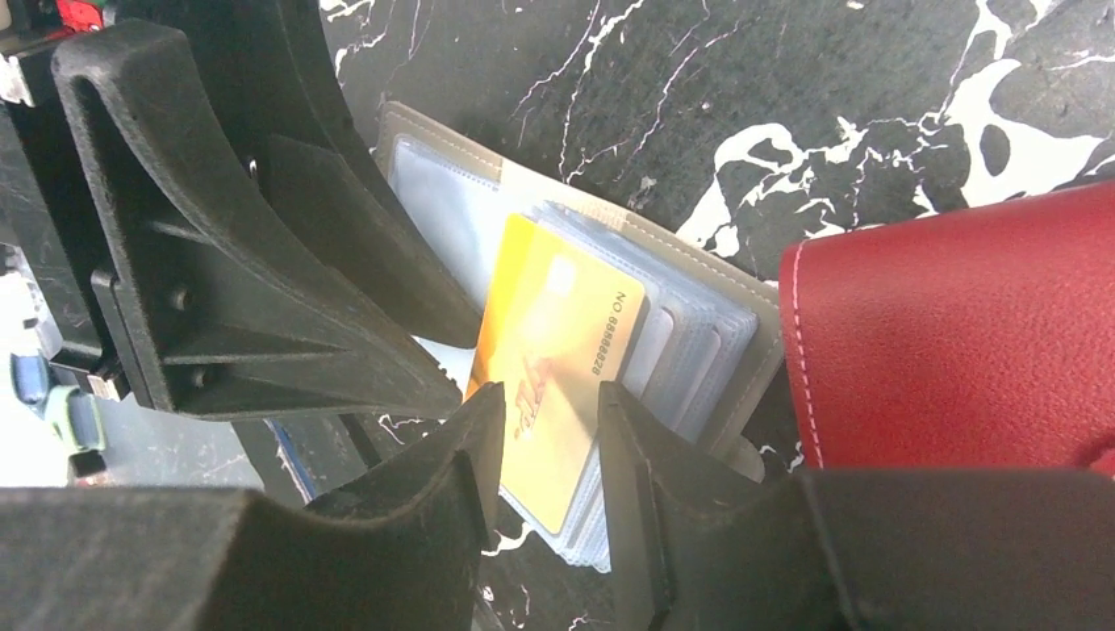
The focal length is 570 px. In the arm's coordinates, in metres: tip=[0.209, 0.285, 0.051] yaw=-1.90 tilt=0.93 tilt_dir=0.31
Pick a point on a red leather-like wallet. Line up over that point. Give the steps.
Red leather-like wallet: at (949, 308)
Going straight down, the gripper lands at: (580, 383)
Gap right in the image: about 0.084 m
Gap up in the image: about 0.030 m
Image right, in the arm's axes = (cos(yaw), sin(yaw)) = (cos(-1.90), sin(-1.90)) = (-0.323, -0.946)
Image up, in the arm's axes = (-sin(yaw), cos(yaw)) = (0.946, -0.323)
Move = gap right * image right + gap up * image up = 0.084 * (-0.323, -0.946) + 0.030 * (0.946, -0.323) = (0.001, -0.089) m
New position = tip + move = (0.209, 0.285) + (0.001, -0.089) = (0.210, 0.196) m
Distance to move = sqrt(0.001^2 + (-0.089)^2) = 0.089 m
Already lined up (within 0.02 m)? 0.089 >= 0.02, so no
